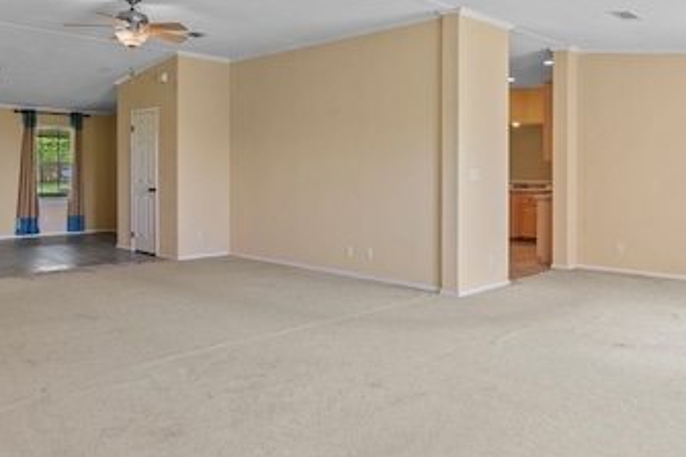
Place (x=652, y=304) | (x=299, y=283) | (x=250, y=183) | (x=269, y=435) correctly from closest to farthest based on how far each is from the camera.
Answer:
(x=269, y=435) → (x=652, y=304) → (x=299, y=283) → (x=250, y=183)

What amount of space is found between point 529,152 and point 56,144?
8563 mm

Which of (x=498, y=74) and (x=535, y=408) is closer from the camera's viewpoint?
(x=535, y=408)

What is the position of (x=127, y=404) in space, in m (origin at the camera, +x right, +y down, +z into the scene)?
(-1.11, 0.91, 3.65)

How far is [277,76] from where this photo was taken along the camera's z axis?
8.50 m

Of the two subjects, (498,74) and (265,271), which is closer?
(498,74)

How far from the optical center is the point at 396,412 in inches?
138

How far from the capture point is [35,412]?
3.54 m

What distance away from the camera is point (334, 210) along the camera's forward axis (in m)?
7.78

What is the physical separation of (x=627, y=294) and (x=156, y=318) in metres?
4.43

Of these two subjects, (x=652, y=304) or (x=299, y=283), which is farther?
(x=299, y=283)

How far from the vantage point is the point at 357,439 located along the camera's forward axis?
125 inches

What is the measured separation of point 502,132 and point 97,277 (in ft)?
15.5

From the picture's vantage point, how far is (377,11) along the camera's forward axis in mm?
6220

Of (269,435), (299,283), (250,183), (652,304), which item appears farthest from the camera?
(250,183)

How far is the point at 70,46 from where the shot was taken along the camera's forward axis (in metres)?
8.50

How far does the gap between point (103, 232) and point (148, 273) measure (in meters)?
5.51

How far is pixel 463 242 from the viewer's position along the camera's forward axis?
6458 mm

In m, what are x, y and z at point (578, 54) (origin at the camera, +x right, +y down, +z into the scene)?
(2.87, -2.12, 7.87)

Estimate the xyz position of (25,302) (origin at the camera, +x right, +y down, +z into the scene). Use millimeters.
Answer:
(-2844, 652, 6324)

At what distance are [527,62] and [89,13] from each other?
18.2 ft

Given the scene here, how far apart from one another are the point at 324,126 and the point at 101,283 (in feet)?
9.73

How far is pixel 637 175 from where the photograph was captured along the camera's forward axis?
7.60m
